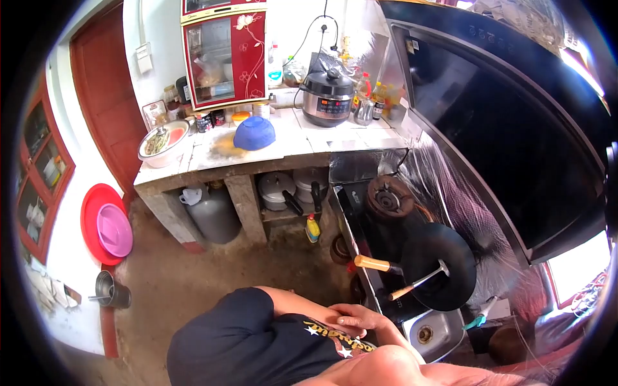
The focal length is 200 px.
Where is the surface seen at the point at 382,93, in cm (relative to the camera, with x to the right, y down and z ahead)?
(40.9, -64.0, 110.7)

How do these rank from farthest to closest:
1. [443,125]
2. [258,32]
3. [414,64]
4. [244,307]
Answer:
[443,125]
[414,64]
[258,32]
[244,307]

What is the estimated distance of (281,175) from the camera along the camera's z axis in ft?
4.169

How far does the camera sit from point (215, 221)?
1223 millimetres

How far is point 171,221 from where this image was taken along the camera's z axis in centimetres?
96.7

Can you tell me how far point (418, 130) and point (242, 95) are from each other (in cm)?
96.7

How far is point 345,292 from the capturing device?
136.8 centimetres

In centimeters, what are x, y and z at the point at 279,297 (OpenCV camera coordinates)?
(-8.3, 21.4, 36.2)

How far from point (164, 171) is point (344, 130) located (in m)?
1.026

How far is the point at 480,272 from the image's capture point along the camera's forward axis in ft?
2.133

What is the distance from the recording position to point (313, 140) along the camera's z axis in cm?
99.6

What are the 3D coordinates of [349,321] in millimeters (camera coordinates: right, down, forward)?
(69, 294, 383)

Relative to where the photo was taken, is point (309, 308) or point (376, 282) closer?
point (309, 308)

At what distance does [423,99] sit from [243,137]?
1081mm

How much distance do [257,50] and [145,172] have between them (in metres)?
0.843

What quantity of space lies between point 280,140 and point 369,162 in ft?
1.661

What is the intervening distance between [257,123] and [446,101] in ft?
3.714

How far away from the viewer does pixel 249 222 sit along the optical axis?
1230 mm

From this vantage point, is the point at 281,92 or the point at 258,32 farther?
the point at 281,92

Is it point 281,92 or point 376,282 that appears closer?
point 376,282

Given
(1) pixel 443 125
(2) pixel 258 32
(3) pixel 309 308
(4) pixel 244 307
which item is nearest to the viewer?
(4) pixel 244 307

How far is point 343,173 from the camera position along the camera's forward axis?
1084mm

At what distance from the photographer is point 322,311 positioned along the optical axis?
403mm
